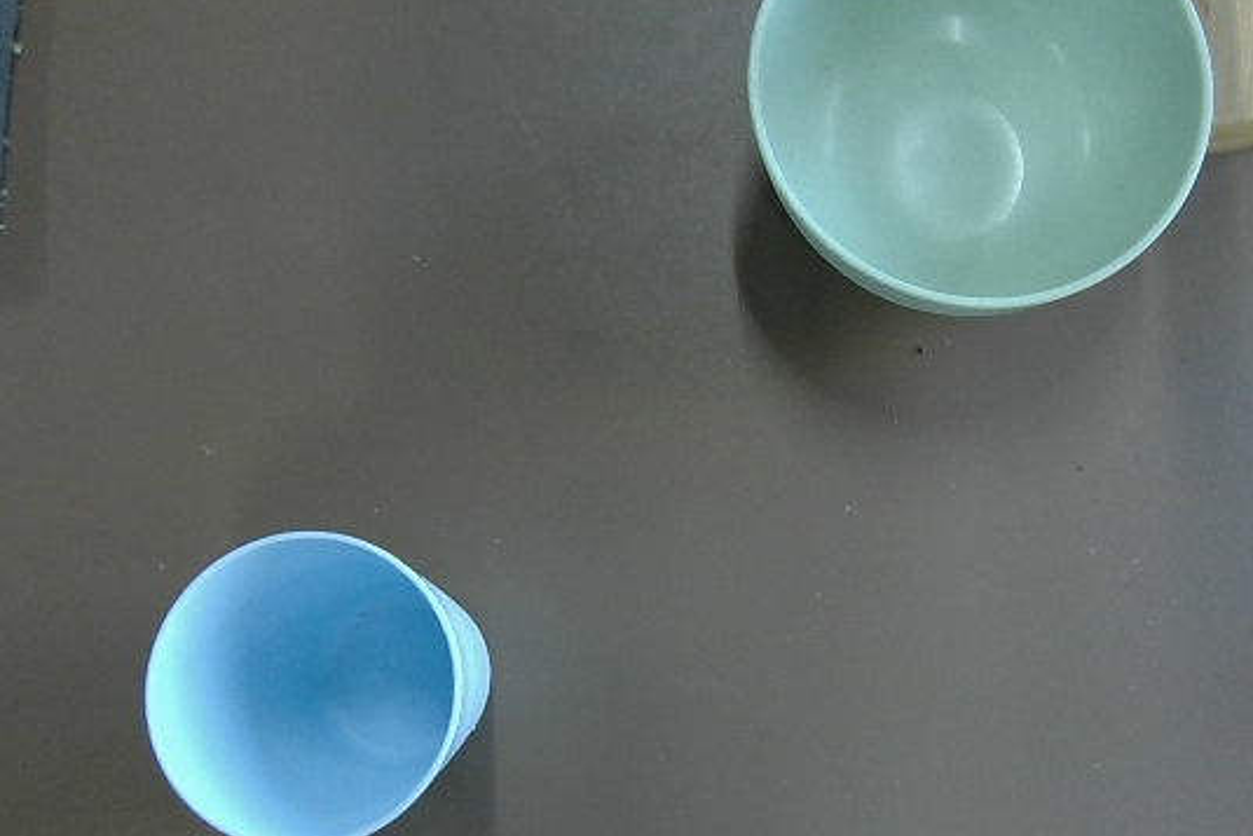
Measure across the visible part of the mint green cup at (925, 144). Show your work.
Real size ≈ 12.9 cm
Opposite edges: (757, 144), (1204, 144)
Size in the image = 1204 - 757 = 447 px
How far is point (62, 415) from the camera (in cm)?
35.2
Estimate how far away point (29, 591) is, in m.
0.35
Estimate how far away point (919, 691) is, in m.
0.35
